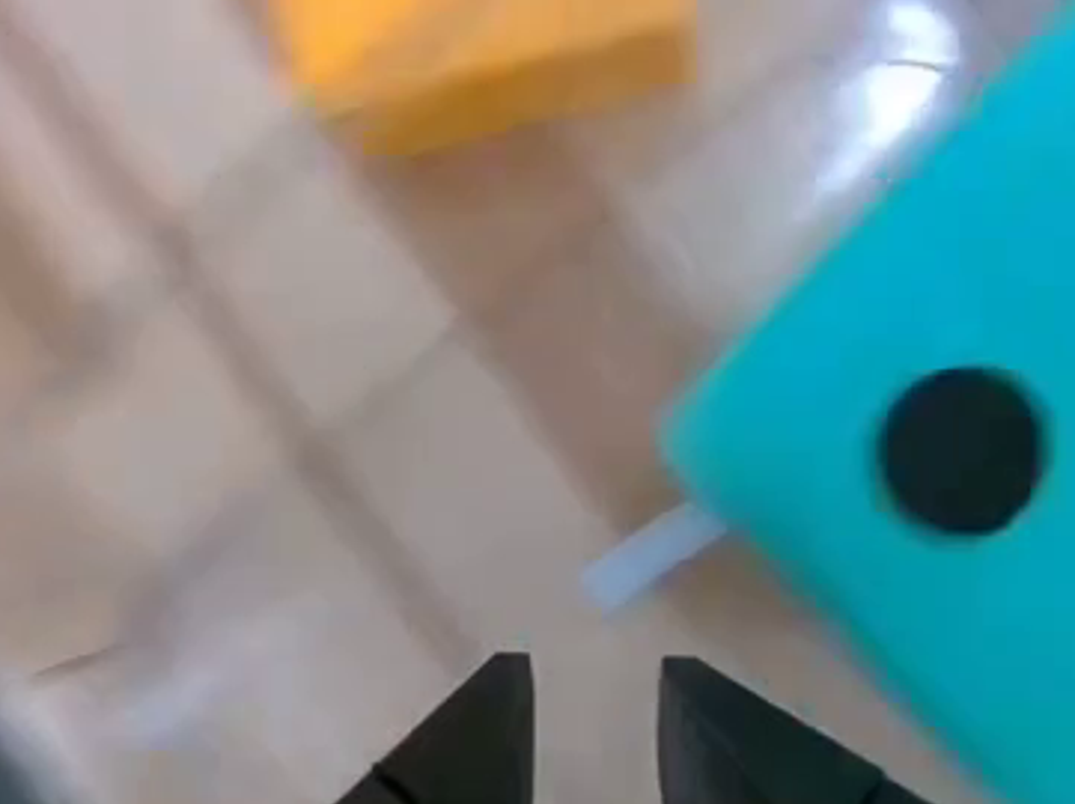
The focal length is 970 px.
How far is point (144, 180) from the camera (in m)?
0.195
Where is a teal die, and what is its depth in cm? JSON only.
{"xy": [1073, 436], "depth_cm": 10.1}
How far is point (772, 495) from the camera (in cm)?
11.2
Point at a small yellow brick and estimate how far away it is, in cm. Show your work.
Pixel: (430, 64)
Edges: (293, 71), (686, 71)
Apparent size = 686 - 293 = 393 px
Physical size ~ 6.7 cm
Depth = focal length * physical size / apparent size = 970 * 6.7 / 393 = 16.5 cm
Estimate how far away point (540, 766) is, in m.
0.195
